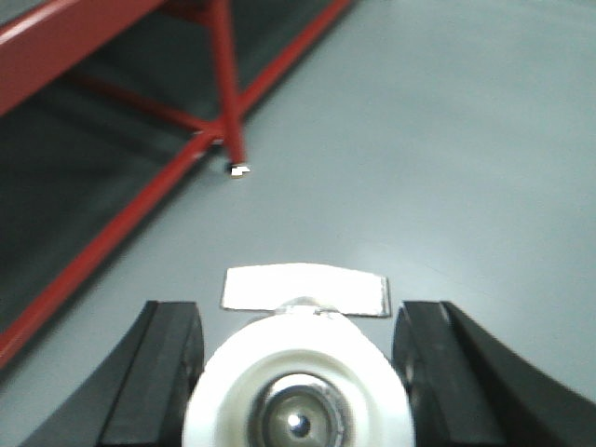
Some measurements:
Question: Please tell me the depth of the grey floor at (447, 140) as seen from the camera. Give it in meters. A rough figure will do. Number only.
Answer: 1.7

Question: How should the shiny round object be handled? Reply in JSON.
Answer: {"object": "shiny round object", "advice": "Grip it firmly but gently on opposite sides, since its smooth surface may slip or scratch."}

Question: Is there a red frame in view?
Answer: Yes, there is a red frame at the upper left.

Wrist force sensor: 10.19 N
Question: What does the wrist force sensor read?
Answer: The wrist force sensor reads 10.19 N.

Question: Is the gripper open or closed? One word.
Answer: Open

